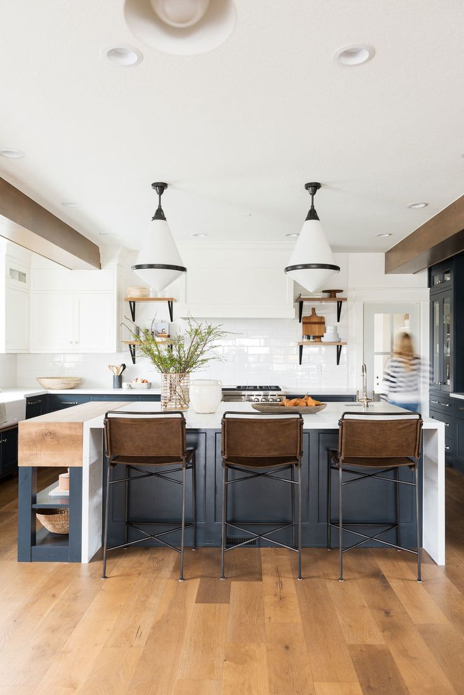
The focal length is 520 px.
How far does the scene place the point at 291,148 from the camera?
3.29 m

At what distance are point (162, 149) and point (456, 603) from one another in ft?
10.4

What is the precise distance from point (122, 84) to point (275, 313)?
12.6 feet

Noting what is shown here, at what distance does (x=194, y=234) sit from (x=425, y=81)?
3410mm

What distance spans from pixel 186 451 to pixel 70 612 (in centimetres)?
108

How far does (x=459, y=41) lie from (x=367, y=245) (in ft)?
13.0

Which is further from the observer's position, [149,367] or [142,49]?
[149,367]

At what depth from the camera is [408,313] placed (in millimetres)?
6629

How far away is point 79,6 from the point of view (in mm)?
1971

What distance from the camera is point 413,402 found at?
22.2 ft

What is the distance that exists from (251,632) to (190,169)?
9.62ft

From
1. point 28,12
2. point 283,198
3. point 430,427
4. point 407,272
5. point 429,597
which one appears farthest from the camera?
point 407,272

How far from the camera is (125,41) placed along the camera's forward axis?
2186 millimetres

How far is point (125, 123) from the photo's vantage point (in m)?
2.96

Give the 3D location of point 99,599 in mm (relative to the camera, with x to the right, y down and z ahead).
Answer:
(-719, 1364, 2793)

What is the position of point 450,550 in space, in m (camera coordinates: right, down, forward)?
(1.48, 1.37, 3.49)

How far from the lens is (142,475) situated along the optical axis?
349 centimetres

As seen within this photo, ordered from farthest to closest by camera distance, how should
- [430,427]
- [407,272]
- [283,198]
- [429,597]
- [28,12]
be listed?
1. [407,272]
2. [283,198]
3. [430,427]
4. [429,597]
5. [28,12]

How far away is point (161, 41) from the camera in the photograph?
2.11 metres

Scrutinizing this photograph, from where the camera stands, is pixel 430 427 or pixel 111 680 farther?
pixel 430 427

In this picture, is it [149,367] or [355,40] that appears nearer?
[355,40]

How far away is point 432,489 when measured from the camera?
3.41m

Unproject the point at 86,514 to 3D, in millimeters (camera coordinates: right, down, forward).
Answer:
(-928, 1064, 3277)
